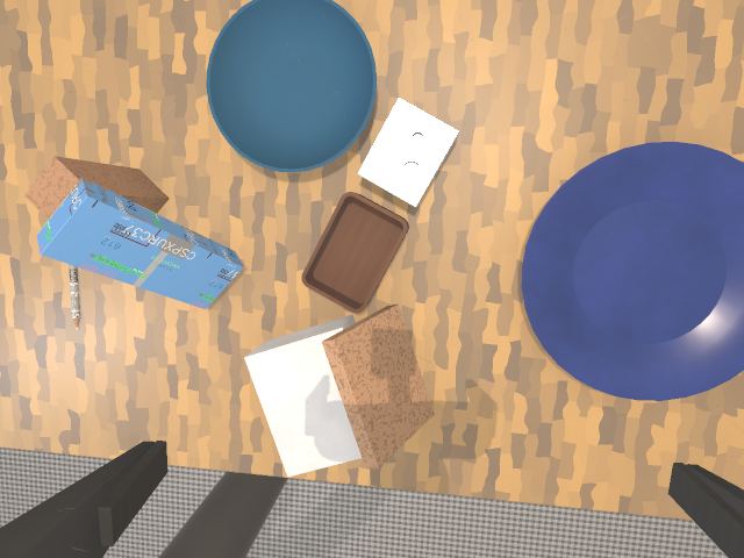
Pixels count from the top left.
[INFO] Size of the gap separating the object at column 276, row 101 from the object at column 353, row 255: 2.9 centimeters
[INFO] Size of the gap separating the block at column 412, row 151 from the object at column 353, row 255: 1.4 centimeters
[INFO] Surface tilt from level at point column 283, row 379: 0°
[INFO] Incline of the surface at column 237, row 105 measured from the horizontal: 39°
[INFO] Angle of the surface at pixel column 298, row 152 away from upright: 52°
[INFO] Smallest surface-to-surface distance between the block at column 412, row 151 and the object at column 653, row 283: 9.4 centimeters
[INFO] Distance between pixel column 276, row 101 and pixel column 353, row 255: 15.8 centimeters
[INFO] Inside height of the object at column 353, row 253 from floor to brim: 2.9 centimeters
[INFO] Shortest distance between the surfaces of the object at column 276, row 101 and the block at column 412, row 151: 1.3 centimeters
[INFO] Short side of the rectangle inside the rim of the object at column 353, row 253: 5.7 centimeters
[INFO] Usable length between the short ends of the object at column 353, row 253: 8.7 centimeters
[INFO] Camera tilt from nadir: 10°
